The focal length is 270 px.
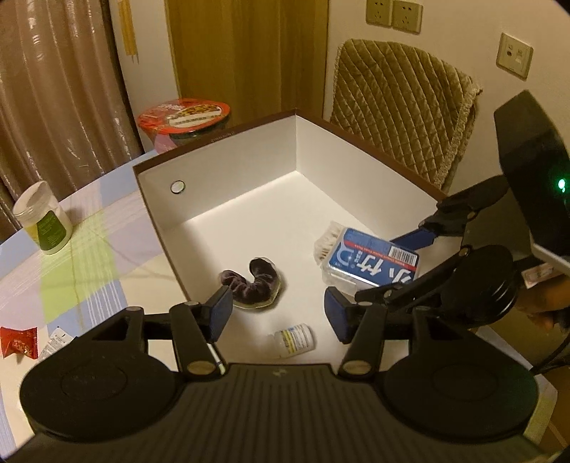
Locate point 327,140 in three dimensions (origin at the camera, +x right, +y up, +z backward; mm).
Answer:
(64, 116, -338)

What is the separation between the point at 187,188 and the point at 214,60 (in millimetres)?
382

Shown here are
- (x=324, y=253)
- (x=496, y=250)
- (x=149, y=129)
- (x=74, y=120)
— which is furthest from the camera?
(x=74, y=120)

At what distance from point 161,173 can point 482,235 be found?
0.33m

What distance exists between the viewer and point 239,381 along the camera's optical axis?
0.06 metres

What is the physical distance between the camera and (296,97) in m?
0.76

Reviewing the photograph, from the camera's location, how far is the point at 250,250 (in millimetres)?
332

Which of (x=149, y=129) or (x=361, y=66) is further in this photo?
(x=361, y=66)

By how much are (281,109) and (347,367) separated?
0.79 m

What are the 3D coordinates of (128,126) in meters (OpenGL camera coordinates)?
(-0.774, 0.519, -1.131)

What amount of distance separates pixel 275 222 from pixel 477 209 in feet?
0.85

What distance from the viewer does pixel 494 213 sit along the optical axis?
0.14 meters

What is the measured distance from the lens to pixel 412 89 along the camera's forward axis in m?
0.53

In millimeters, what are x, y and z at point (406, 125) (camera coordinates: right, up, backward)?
(323, 261, -586)

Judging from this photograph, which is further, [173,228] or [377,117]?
[377,117]

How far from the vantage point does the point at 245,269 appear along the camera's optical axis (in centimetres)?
31.3

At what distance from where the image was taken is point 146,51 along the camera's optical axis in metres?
0.56

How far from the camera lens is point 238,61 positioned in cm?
55.7

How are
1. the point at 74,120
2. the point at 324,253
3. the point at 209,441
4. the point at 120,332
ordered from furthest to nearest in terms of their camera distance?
1. the point at 74,120
2. the point at 324,253
3. the point at 120,332
4. the point at 209,441

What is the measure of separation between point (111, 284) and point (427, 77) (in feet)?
2.42

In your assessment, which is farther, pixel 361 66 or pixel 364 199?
pixel 361 66

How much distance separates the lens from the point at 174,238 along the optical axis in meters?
0.34

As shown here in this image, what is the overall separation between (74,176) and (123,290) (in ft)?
4.11
